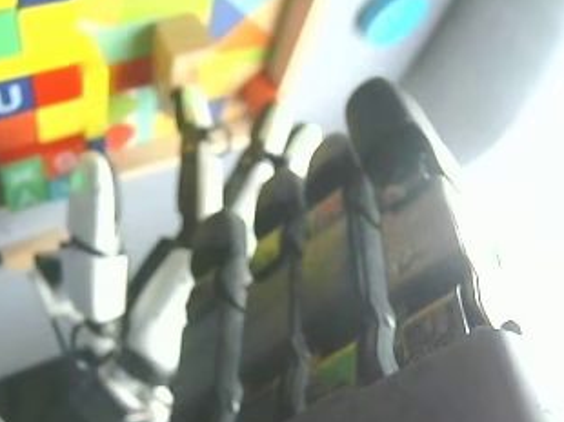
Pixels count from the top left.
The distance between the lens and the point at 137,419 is 30.4 cm.
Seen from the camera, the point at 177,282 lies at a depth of 29.3 cm.
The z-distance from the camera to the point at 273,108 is 41.9 cm.
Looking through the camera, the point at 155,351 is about 29.1 cm away.
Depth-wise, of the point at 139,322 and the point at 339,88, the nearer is the point at 139,322.
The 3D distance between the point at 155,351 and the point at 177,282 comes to 3.7 cm.
